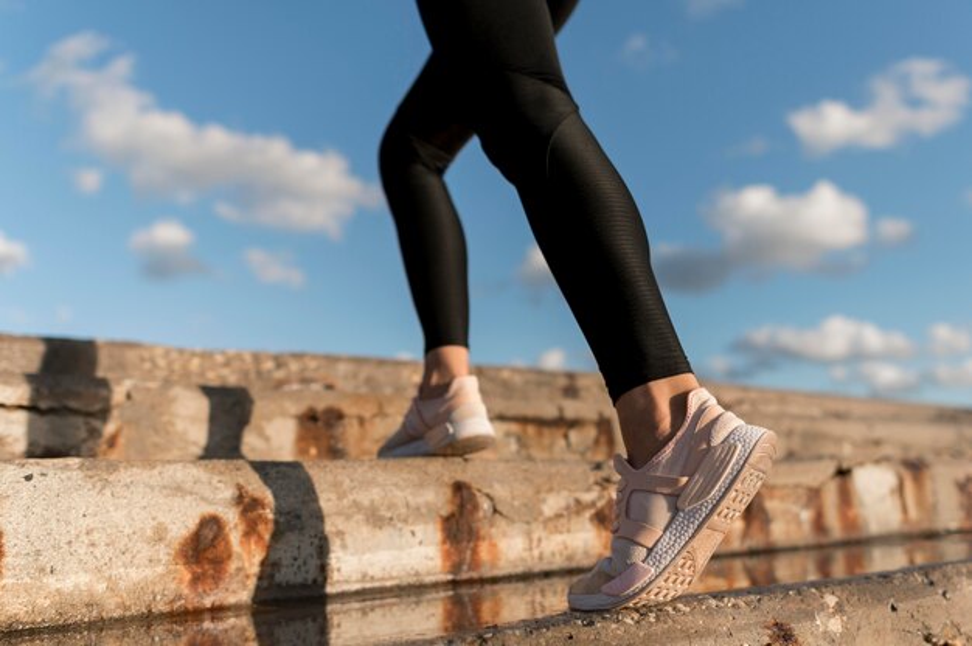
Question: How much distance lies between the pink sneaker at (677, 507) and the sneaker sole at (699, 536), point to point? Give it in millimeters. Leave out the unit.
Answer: 33

